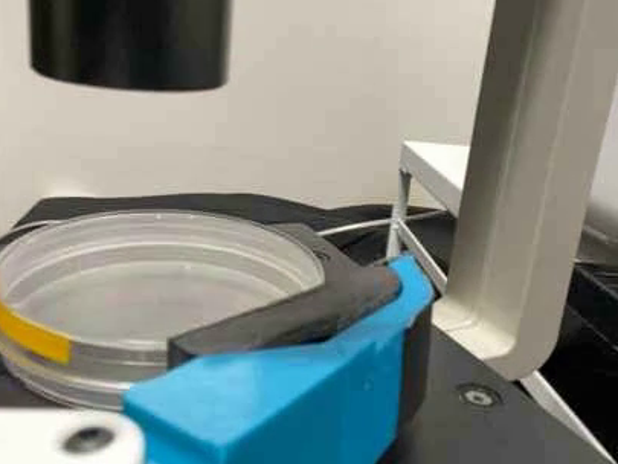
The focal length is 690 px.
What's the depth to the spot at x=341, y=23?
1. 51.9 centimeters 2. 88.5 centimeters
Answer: 2. 88.5 centimeters
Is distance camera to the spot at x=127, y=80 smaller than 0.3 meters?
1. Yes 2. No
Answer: 1. Yes
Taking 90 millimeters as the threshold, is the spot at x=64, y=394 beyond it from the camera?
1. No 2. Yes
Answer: 2. Yes
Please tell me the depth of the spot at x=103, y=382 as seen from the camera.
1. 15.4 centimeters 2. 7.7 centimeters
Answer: 1. 15.4 centimeters
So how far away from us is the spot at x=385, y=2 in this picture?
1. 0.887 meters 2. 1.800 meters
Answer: 1. 0.887 meters
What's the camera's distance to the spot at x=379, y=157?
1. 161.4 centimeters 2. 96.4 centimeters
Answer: 2. 96.4 centimeters
